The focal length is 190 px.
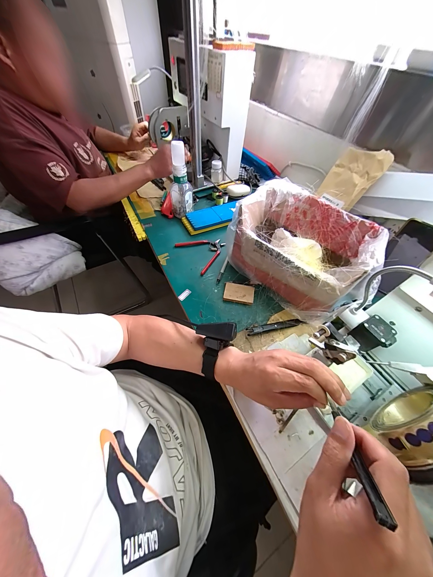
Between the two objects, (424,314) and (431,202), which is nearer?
(424,314)

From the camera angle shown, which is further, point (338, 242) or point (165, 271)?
point (165, 271)

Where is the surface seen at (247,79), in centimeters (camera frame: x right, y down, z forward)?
(9.0, -59.6, 55.7)

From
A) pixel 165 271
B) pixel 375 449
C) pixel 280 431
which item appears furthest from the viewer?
pixel 165 271

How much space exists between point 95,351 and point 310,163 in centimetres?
87.1

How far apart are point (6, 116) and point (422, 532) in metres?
0.962

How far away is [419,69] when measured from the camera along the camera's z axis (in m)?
0.428

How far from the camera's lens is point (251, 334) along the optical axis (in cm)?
42.5

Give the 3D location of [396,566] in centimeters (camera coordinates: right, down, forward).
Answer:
(12.1, 18.6, 13.1)

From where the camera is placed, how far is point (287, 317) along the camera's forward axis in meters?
0.457

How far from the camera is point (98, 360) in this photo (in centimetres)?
31.4

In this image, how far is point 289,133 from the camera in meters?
0.723

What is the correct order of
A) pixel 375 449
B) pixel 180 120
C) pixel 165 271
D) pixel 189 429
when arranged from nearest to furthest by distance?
pixel 375 449 < pixel 189 429 < pixel 165 271 < pixel 180 120

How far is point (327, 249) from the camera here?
45.7cm

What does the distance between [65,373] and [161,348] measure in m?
0.151

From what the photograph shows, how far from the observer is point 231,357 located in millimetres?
341

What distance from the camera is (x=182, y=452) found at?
0.346m

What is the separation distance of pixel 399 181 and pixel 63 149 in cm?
92.0

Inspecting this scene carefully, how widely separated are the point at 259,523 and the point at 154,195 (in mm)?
972

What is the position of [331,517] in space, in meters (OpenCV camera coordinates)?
(0.095, 0.189, 0.161)

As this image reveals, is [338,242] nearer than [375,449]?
No

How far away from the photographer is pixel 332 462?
0.183m

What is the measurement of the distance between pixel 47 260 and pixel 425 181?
106.8 centimetres
